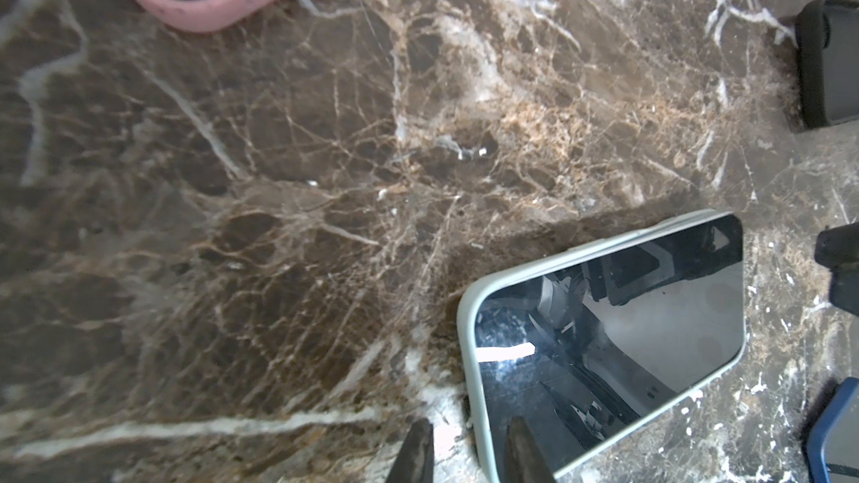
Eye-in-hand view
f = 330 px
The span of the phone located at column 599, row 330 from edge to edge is 7.7 centimeters.
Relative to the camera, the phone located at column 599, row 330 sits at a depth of 13.0 centimeters.
